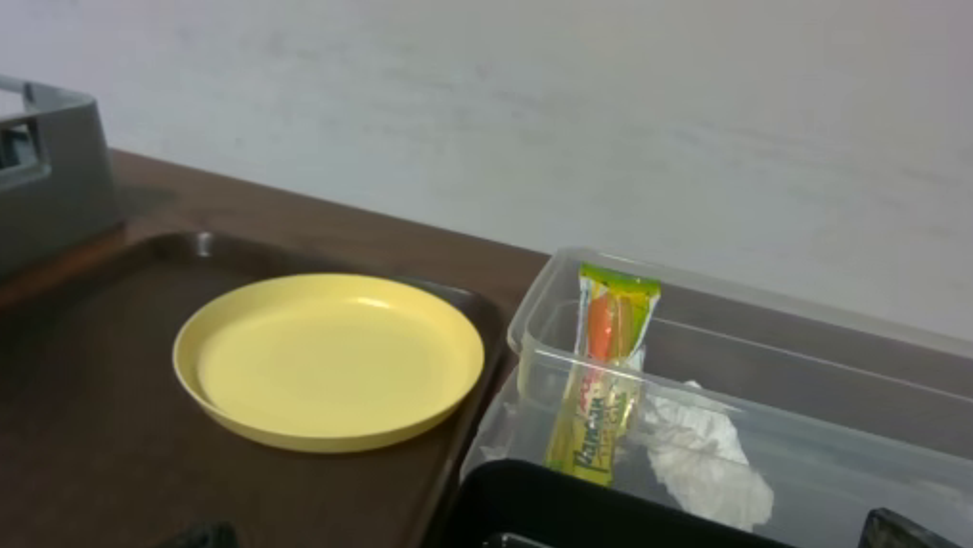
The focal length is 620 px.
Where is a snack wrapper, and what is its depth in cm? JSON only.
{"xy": [621, 296], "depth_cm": 35.0}
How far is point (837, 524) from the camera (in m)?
0.335
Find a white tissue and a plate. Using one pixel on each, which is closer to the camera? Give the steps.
White tissue: pixel (709, 478), depth ~ 32.8 cm
Plate: pixel (326, 361), depth ~ 40.2 cm
Compare the depths: 32.8 < 40.2
Answer: white tissue
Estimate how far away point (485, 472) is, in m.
0.289
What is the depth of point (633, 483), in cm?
32.9
